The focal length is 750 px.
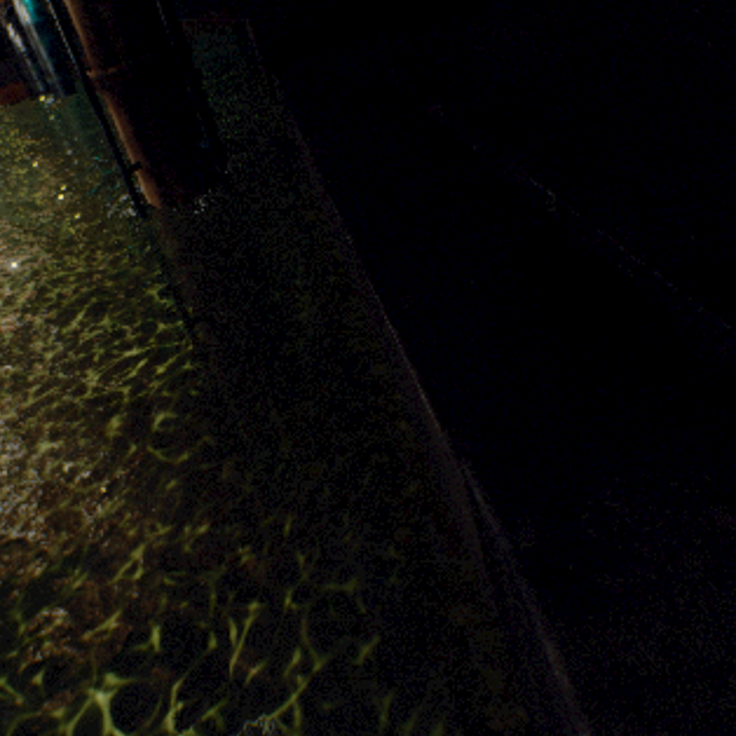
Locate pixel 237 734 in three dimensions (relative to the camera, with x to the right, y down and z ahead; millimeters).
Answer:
(-1323, 3484, 7423)

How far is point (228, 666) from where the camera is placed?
818 cm

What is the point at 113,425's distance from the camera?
12.6 m

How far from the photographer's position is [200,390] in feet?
41.8

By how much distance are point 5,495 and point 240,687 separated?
6.23m

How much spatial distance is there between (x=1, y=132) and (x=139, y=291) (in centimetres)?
936

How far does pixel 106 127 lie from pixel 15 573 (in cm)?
647

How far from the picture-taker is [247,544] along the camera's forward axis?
9.38 metres

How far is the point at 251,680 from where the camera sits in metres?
7.85

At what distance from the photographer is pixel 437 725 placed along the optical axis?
6.62 m

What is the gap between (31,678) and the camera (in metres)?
8.56

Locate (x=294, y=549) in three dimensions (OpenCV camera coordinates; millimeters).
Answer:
(-956, 2103, 9037)

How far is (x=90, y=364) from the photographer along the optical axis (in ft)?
48.7

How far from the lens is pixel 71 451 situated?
487 inches

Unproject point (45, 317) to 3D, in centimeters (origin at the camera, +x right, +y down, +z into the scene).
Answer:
(-780, -122, 1695)

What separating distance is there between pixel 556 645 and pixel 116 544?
9.85 m
